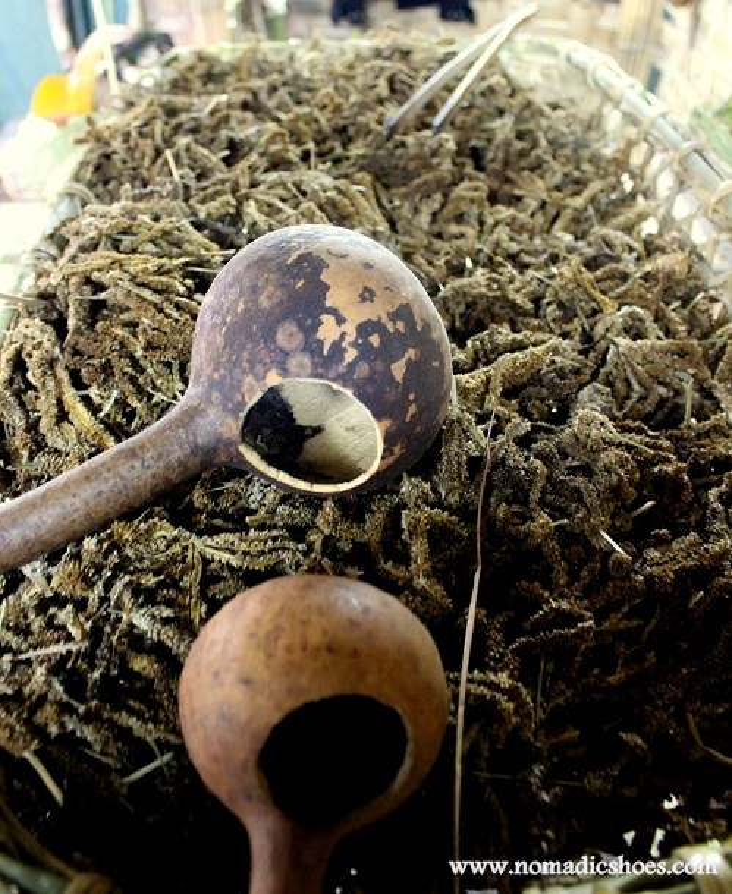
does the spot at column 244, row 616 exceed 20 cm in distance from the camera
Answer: Yep.
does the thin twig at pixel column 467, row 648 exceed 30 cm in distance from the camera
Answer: Yep.
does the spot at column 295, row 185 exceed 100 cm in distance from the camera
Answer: Nope.
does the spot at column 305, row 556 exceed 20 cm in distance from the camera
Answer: Yep.
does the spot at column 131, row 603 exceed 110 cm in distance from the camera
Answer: Nope.
